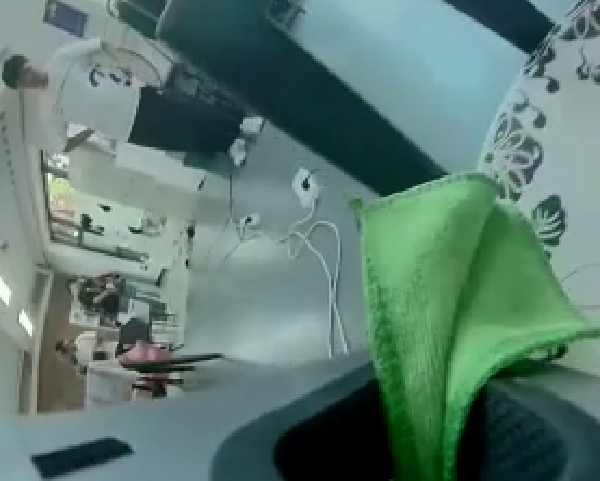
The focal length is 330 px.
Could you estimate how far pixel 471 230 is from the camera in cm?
8.8

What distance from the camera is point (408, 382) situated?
82 mm

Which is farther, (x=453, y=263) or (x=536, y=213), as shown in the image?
(x=536, y=213)

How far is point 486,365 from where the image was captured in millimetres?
72

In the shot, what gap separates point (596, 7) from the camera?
4.18 inches

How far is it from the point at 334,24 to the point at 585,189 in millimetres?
2126

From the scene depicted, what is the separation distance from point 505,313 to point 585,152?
0.103 metres

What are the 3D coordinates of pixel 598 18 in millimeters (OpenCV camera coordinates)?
(161, -128, 105)

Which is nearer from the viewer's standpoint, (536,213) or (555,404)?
(555,404)

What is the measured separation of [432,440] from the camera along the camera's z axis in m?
0.078

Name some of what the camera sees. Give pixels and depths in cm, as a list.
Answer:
- folded green microfibre cloth [442,287]: 8.6 cm

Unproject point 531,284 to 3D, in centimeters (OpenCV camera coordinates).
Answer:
(6.7, 1.6, 8.1)

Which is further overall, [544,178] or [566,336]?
[544,178]

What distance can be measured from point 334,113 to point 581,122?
0.128m

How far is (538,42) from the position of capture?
161 mm

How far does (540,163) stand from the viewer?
13.1 centimetres

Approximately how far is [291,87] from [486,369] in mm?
132

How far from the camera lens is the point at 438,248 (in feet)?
0.292
